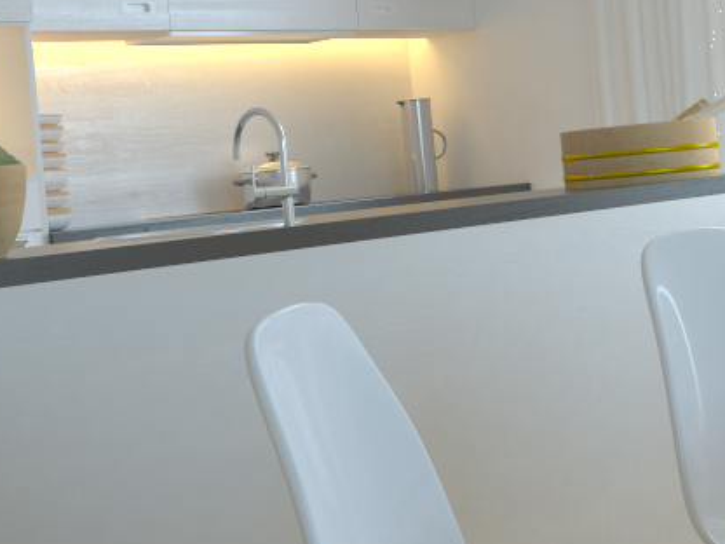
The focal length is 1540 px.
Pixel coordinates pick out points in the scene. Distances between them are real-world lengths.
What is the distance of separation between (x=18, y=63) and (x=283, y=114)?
4.79ft

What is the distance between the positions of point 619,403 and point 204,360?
3.45 ft

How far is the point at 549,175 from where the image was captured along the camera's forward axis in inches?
221

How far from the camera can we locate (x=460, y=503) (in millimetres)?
2901

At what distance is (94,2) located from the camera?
4710 millimetres

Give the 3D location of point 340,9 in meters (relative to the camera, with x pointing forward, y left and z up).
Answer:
(5.36, 0.08, 0.92)

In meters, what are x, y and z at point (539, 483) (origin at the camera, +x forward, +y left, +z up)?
(3.04, -0.35, -0.41)

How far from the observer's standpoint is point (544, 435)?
3.06 meters

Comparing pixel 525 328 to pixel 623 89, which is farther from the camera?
pixel 623 89

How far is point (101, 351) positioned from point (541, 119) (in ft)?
11.3

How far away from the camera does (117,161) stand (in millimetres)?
5215

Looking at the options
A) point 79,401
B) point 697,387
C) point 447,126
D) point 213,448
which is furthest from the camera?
point 447,126

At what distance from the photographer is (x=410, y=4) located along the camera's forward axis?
5.58m

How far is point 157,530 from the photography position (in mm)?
2463

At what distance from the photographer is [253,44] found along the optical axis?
5.46 m

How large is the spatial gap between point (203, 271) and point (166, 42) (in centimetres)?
281

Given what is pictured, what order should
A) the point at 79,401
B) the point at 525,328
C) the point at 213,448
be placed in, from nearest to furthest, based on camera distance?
the point at 79,401 < the point at 213,448 < the point at 525,328

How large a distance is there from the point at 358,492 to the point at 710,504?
2.34ft

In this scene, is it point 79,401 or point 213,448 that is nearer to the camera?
point 79,401

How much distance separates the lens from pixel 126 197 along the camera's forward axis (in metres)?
5.23

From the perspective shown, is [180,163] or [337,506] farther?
[180,163]

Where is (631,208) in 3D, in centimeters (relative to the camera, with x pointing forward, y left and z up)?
(325, -57, 13)

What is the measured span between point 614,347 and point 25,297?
1.36 metres
